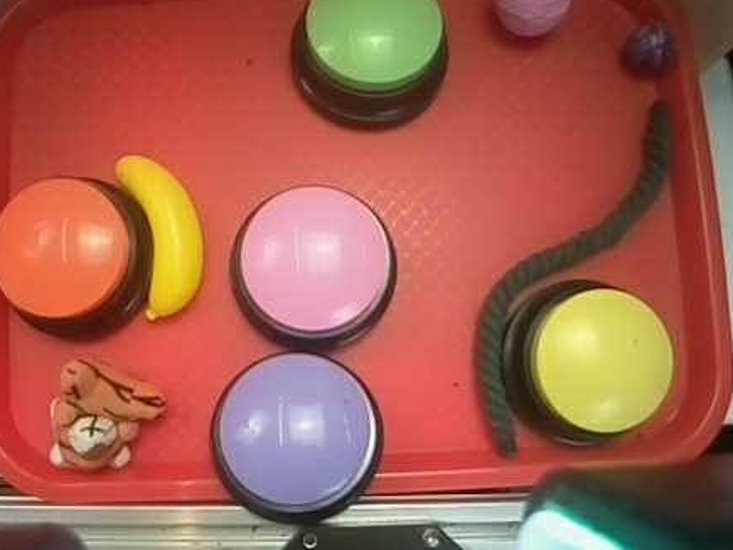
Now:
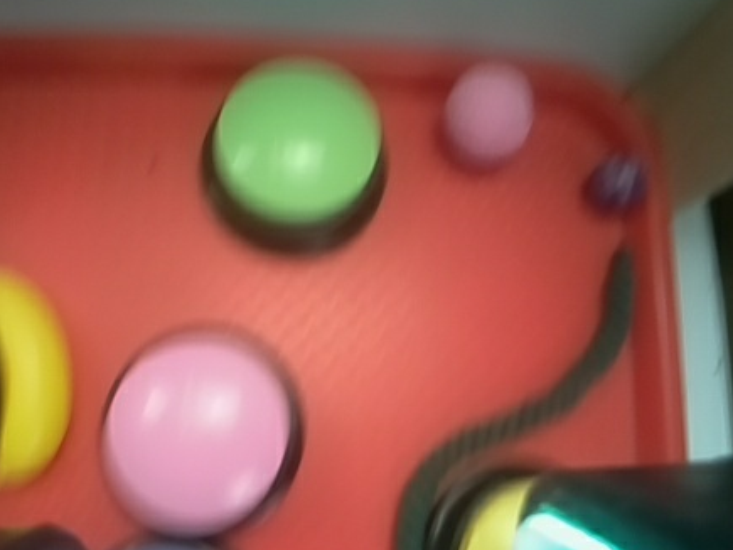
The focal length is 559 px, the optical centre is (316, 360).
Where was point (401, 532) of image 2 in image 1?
[479, 346]
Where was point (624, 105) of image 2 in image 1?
out of view
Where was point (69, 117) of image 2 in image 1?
[176, 28]
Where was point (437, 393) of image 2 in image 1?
[502, 234]
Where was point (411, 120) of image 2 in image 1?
[466, 7]
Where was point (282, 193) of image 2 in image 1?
[364, 68]
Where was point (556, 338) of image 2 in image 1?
[604, 183]
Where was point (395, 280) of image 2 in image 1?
[461, 143]
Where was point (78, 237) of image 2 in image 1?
[194, 125]
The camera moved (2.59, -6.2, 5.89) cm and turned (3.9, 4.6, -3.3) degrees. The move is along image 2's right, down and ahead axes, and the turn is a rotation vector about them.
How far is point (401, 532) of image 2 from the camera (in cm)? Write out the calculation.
In image 1: (479, 346)
Lens distortion: small
Without the rotation = (479, 346) rotated by (-3.9, -4.6, 3.3) degrees = (431, 392)
Shift in y = 392 − 532 = -140 px
Pixels from centre = 392 − 360 = 32 px
Depth = (focal length × move down − pixels from centre × move ahead) ÷ shift = (559 × (-6.2) − 32 × 5.89) ÷ (-140) = (-3465.8 − 188.48) ÷ (-140) = -3654.28 ÷ (-140) = 26.1 cm
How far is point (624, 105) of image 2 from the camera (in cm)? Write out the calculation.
In image 1: out of view, so can't triangulate
Depth by eye ≈ 28.3 cm
